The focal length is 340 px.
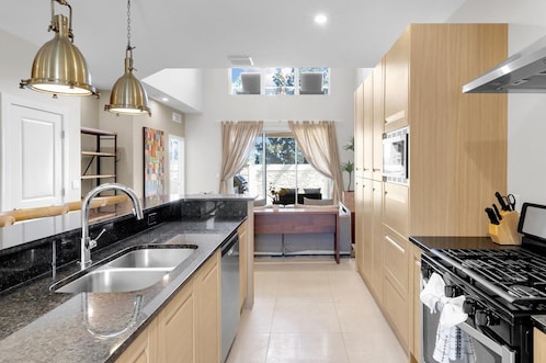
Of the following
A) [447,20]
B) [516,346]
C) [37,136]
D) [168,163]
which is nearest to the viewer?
[516,346]

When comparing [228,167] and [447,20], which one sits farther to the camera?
[228,167]

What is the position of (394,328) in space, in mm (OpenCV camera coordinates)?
(932, 1122, 2569)

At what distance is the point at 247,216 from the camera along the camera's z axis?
314 centimetres

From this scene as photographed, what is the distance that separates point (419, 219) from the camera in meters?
2.06

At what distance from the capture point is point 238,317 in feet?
8.89

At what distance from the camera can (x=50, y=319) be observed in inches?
42.6

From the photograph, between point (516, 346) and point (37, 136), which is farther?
point (37, 136)

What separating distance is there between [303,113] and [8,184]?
5597 mm

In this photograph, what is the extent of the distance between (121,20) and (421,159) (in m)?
2.73

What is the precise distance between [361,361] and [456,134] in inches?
65.0

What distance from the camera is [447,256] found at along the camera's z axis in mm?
1534

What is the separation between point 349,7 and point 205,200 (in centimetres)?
207

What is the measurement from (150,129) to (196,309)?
5187mm

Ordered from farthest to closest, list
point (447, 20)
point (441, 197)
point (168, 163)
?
point (168, 163)
point (447, 20)
point (441, 197)

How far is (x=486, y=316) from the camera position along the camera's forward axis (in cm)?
111

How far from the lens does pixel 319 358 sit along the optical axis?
2.40 metres

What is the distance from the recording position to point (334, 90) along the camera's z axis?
25.4 ft

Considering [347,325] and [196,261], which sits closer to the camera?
[196,261]

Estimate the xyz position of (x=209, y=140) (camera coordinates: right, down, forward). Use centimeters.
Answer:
(-146, -97, 813)

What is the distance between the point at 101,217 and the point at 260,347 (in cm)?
144

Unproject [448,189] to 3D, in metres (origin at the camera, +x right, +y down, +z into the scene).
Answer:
(1.10, 0.05, 2.03)

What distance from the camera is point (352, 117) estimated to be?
764cm
